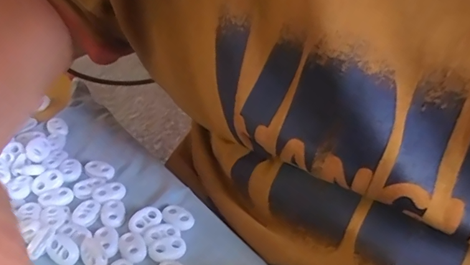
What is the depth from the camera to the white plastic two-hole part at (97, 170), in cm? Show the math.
Opposite edges: (84, 167), (115, 172)
True size across the view ≈ 2.3 cm
Apparent size = √((115 − 84)² + (172 − 167)²) = 31 px
Focal length ≈ 410 px
Depth = focal length × true size ÷ apparent size = 410 × 2.3 ÷ 31 = 30.4 cm
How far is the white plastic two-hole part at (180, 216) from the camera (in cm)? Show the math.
Opposite edges: (163, 209), (193, 225)
True size across the view ≈ 2.1 cm
Apparent size = √((193 − 163)² + (225 − 209)²) = 34 px
Depth = focal length × true size ÷ apparent size = 410 × 2.1 ÷ 34 = 25.3 cm
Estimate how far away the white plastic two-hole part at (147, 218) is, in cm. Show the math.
Opposite edges: (129, 229), (160, 211)
True size across the view ≈ 2.2 cm
Apparent size = √((160 − 129)² + (229 − 211)²) = 36 px
Depth = focal length × true size ÷ apparent size = 410 × 2.2 ÷ 36 = 25.1 cm
